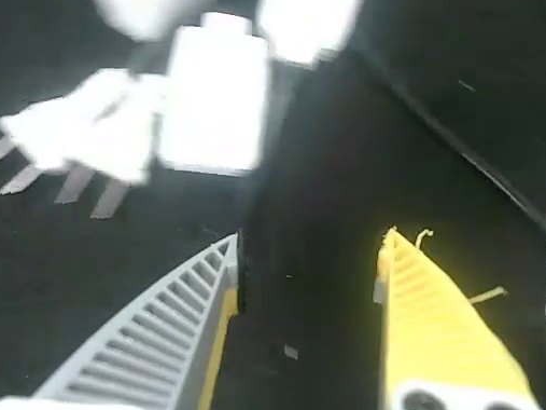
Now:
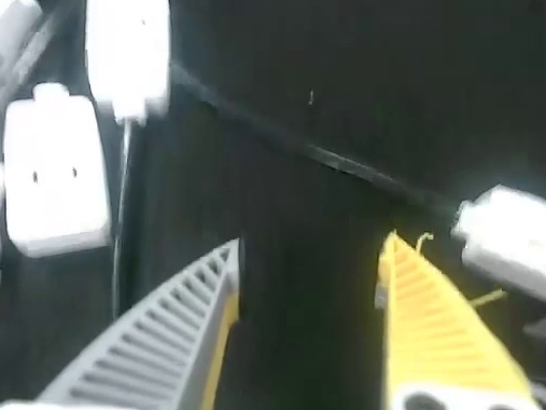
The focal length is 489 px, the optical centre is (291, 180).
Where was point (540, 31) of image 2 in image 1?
out of view
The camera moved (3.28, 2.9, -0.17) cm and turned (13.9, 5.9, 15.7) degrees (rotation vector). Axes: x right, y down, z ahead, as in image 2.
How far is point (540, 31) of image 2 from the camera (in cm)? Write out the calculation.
Same point in image 1: out of view, so can't triangulate
Estimated depth ≈ 28.3 cm
